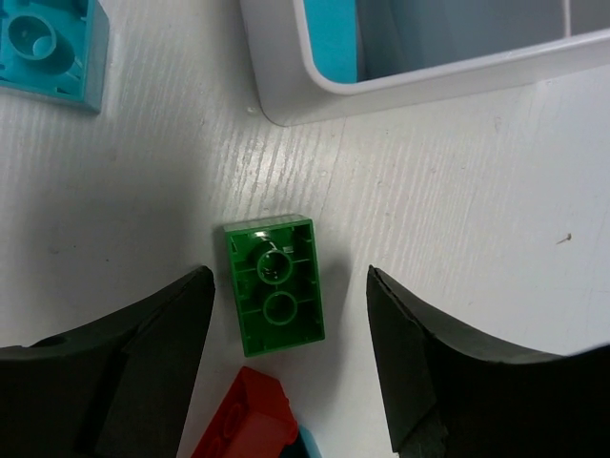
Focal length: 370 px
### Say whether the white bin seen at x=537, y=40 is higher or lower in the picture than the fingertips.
In the picture, the white bin seen at x=537, y=40 appears higher than the fingertips.

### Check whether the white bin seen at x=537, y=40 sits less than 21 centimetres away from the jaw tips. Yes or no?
yes

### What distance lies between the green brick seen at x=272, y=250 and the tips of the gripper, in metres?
It measures 0.019 metres.

